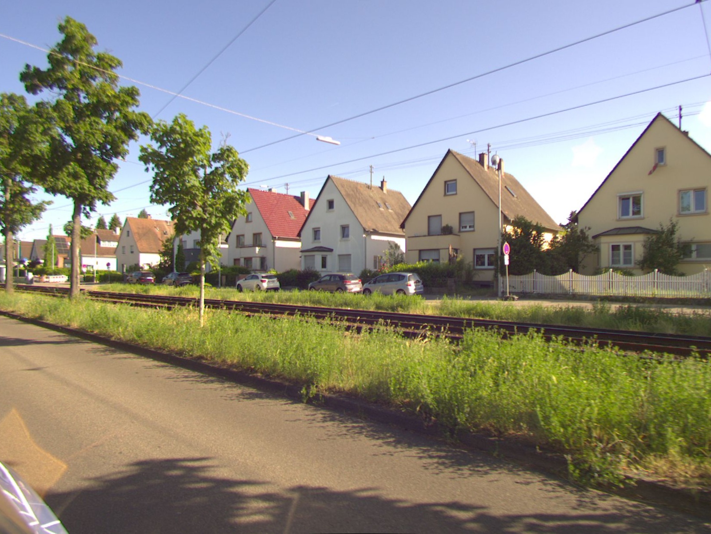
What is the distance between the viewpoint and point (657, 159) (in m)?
25.2

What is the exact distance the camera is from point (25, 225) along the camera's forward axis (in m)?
23.9

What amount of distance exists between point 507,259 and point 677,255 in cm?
977

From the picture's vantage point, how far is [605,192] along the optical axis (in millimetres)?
26805

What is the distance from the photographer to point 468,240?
33036 millimetres

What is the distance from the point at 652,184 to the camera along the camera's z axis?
25.1m

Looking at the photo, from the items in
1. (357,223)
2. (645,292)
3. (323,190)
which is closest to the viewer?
(645,292)

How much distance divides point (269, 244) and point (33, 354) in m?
41.4

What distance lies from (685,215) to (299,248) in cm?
3769

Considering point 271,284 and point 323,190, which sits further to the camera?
point 323,190

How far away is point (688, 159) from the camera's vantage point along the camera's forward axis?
2399cm

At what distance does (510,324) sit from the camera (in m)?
13.1

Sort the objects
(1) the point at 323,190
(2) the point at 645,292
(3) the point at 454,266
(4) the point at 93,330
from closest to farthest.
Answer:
(4) the point at 93,330, (2) the point at 645,292, (3) the point at 454,266, (1) the point at 323,190

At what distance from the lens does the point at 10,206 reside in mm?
23535

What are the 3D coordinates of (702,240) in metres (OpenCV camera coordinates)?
(18.79, -1.37, 23.52)

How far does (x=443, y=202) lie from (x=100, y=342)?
28.6m

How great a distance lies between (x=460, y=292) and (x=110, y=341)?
21.7m

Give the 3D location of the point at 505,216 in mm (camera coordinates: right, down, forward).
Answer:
(10704, -3515, 31451)

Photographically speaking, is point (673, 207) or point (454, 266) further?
point (454, 266)

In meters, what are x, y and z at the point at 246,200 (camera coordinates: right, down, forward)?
(-2.32, -1.37, 9.49)

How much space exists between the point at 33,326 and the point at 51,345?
14.1 feet

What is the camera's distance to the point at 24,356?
8.54m

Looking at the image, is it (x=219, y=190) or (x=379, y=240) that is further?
(x=379, y=240)
